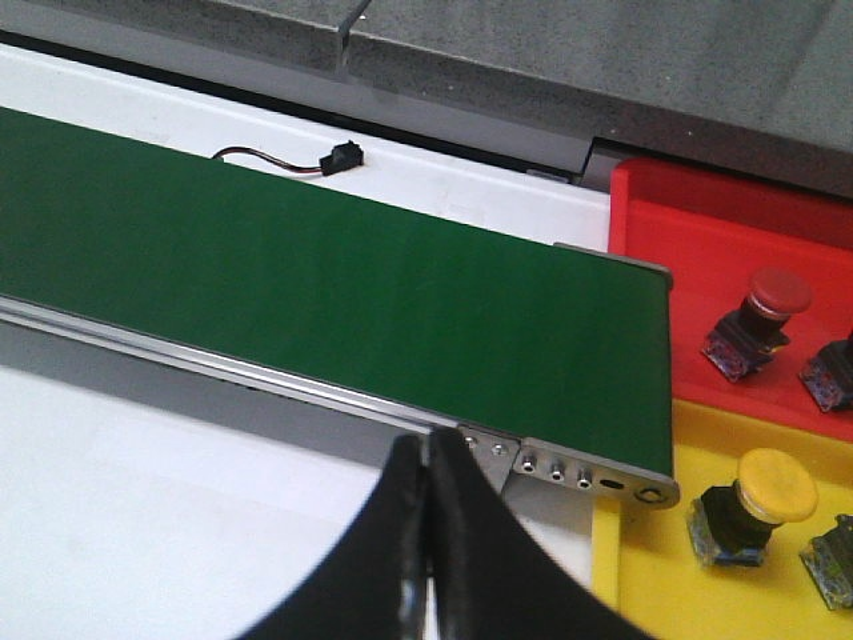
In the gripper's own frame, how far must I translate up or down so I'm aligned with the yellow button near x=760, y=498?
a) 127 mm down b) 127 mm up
a
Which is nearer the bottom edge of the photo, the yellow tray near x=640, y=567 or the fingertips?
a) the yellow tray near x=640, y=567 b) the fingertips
a
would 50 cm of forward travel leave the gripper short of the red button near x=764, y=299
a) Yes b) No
b
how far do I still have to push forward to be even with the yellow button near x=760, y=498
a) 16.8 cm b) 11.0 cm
a
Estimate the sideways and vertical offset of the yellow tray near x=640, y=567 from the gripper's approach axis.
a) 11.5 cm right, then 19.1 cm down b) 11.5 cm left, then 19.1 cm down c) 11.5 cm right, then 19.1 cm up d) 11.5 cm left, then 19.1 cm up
a
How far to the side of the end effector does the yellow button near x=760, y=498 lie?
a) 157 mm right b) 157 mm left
a
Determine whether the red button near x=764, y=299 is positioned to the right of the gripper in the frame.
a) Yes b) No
a
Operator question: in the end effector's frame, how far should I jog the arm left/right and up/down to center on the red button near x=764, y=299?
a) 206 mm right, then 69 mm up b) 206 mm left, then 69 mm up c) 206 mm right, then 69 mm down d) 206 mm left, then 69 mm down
c
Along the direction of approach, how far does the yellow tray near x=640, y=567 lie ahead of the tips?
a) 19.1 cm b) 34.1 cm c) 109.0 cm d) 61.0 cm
a
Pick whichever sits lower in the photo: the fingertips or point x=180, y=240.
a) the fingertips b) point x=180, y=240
a
